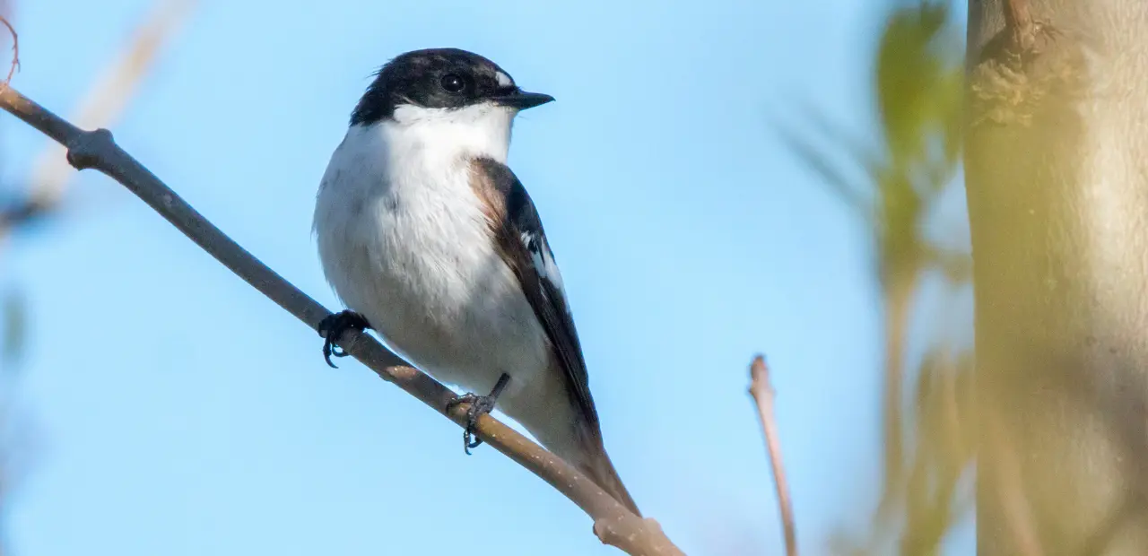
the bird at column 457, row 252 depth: 385 millimetres
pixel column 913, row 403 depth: 187 millimetres
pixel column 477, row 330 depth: 394 millimetres
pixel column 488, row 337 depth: 396 millimetres
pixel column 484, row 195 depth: 397 millimetres
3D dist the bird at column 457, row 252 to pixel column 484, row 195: 18 millimetres
